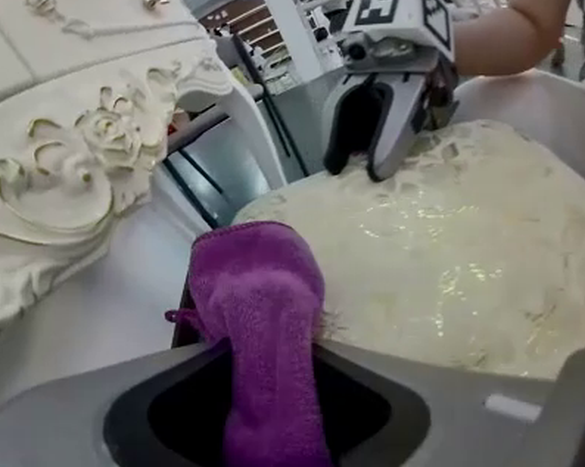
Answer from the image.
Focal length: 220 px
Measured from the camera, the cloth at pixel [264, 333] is 8.9 centimeters away.
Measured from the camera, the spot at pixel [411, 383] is 5.6 centimeters away.
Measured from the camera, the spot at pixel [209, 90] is 25.4 centimeters away.
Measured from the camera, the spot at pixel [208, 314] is 10.1 centimeters away.
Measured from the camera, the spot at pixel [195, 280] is 10.9 centimeters away.
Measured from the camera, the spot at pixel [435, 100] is 18.2 centimeters away.
